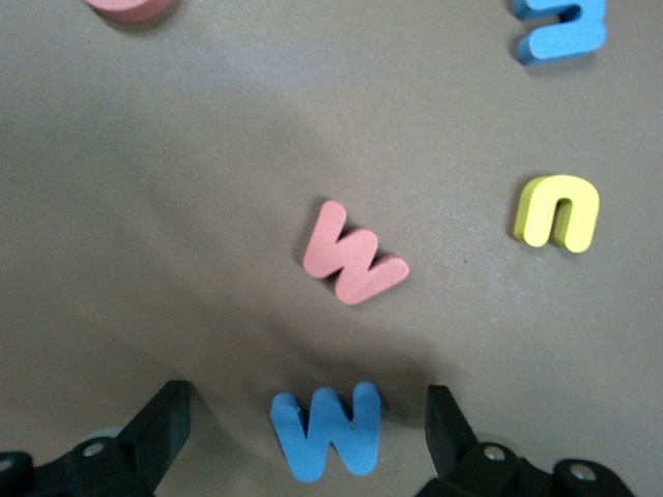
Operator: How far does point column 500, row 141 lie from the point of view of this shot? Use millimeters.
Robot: Approx. 132 mm.
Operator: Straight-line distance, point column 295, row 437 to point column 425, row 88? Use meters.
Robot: Approx. 0.125 m.
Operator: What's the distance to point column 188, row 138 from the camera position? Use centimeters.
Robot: Approx. 12.8 cm.
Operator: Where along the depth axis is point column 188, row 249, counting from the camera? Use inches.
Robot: Approx. 5.2 in.
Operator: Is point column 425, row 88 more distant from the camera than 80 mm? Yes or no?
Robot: Yes.
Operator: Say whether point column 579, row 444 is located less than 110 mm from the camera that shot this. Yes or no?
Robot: No.
